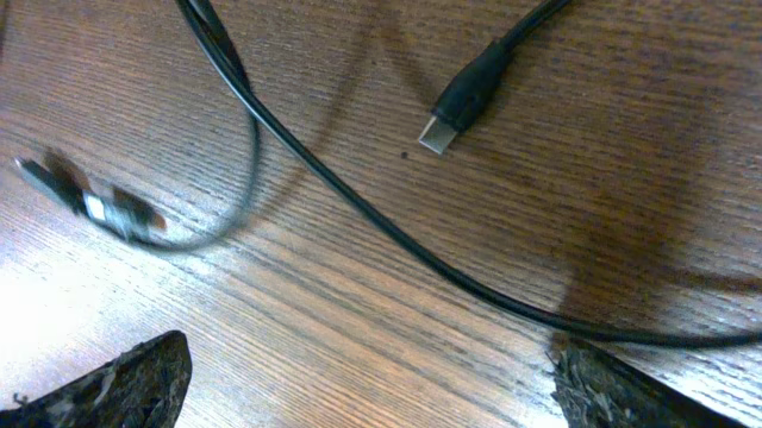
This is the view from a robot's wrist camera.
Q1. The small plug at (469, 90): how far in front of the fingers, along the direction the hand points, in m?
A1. roughly 0.024 m

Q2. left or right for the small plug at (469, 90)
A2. right

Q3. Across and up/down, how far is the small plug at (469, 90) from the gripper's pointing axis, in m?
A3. right 0.022 m, up 0.060 m

